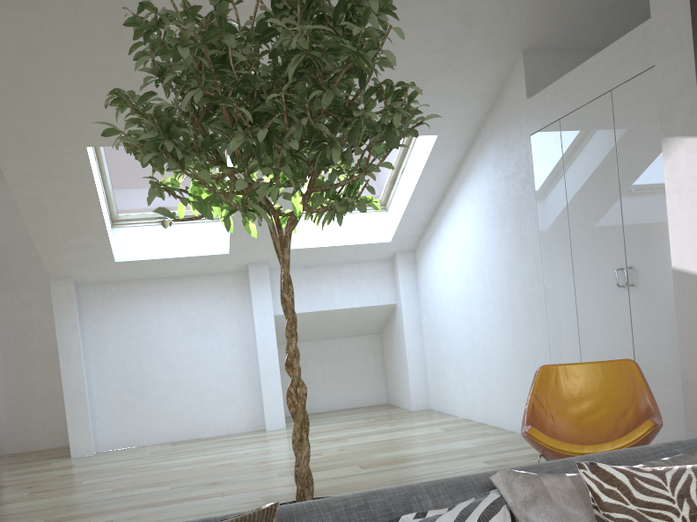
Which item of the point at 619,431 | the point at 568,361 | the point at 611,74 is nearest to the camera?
the point at 619,431

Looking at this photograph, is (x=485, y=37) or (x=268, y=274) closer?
(x=485, y=37)

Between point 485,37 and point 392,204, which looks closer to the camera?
point 485,37

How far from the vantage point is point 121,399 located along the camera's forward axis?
7.81m

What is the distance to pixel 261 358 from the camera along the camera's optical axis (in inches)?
314

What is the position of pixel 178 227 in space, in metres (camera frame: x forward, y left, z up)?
(7.70, 1.62, 0.31)

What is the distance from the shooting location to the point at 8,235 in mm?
8549

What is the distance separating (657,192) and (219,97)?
308 cm

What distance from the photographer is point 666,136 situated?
3870 mm

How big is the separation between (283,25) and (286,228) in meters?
0.52

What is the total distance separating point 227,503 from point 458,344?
10.6 ft

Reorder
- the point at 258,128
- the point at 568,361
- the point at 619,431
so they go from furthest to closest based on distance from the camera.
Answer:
the point at 568,361, the point at 619,431, the point at 258,128

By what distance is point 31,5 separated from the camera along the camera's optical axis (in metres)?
4.69

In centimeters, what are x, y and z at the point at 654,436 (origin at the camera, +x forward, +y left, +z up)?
(341, -139, -79)

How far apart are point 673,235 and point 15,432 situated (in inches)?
280

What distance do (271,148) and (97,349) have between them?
254 inches

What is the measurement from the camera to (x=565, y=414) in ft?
12.8

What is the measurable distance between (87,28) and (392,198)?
368cm

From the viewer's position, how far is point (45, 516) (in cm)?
501

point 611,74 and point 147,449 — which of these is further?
point 147,449

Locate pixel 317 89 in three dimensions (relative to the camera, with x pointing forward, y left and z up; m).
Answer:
(1.90, 0.07, 0.40)

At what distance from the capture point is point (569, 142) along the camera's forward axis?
511 centimetres

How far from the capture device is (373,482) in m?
4.89
